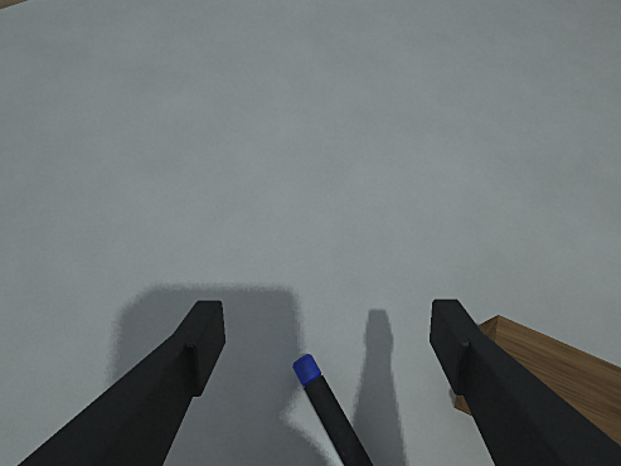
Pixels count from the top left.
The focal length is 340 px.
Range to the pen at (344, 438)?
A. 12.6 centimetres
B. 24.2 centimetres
A
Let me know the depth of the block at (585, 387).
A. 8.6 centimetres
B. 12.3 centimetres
B
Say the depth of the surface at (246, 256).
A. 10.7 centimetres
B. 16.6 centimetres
B
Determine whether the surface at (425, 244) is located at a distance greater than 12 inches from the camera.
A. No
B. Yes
A
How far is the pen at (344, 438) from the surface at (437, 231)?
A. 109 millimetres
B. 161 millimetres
A
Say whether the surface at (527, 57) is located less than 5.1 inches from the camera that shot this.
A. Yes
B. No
B
